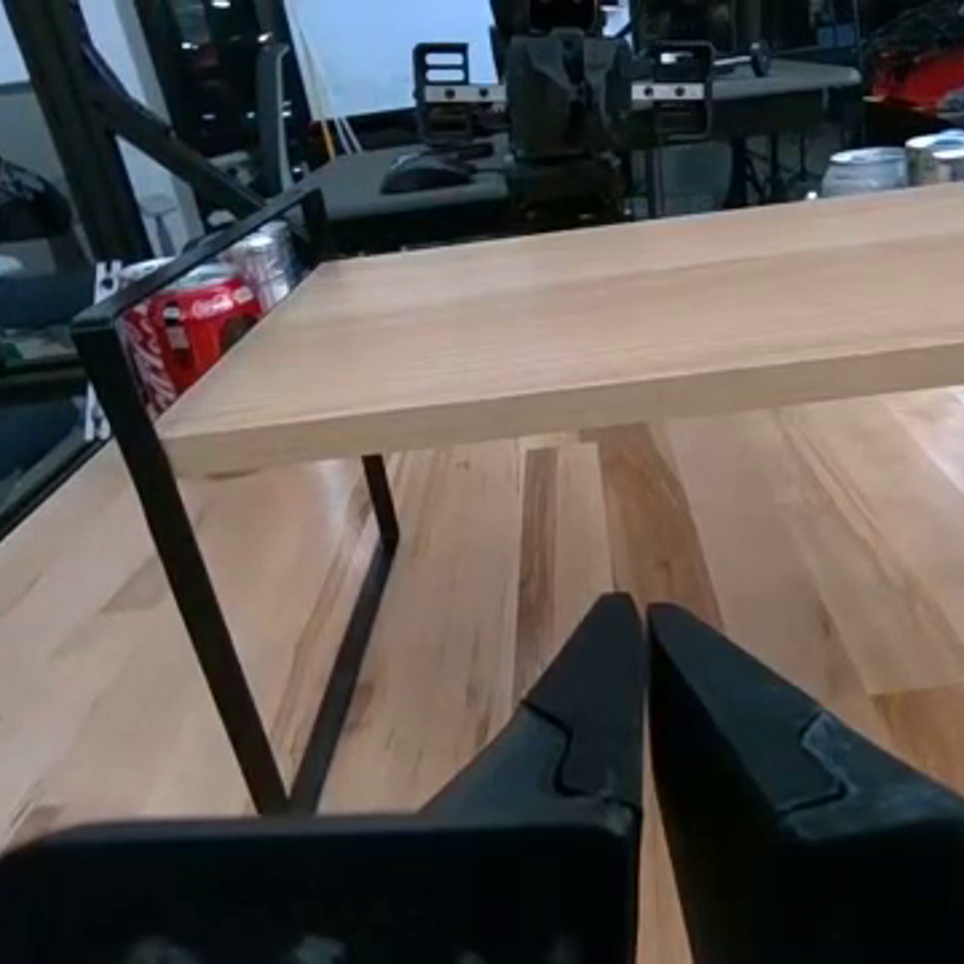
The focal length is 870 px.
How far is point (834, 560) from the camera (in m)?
0.397
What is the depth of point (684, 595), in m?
0.389
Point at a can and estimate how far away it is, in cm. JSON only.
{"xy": [868, 170], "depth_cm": 60.8}
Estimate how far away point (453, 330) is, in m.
0.274
